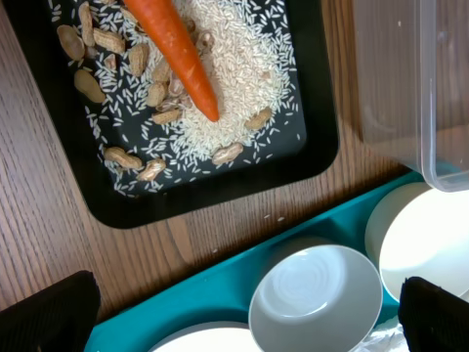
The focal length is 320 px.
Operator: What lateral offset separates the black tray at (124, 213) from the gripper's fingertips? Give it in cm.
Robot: 9.5 centimetres left.
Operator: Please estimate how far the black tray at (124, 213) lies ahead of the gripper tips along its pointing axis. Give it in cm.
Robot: 13.2 centimetres along the approach axis.
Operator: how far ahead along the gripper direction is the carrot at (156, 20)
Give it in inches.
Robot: Estimated 5.9 inches.
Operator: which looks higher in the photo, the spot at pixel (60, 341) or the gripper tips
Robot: In the photo, the gripper tips appear higher than the spot at pixel (60, 341).
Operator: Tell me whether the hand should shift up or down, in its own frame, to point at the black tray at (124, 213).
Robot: You'd move down.
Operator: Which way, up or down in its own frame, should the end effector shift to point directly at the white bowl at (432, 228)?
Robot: Move the gripper down.
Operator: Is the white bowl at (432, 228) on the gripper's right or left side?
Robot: Right, as far as I can tell.
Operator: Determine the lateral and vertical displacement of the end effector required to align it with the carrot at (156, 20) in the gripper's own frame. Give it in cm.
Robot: It's 5.8 centimetres left and 7.3 centimetres up.
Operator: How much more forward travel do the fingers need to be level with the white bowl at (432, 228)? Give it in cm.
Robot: Something like 19.4 centimetres.
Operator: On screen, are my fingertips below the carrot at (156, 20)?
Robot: Yes.
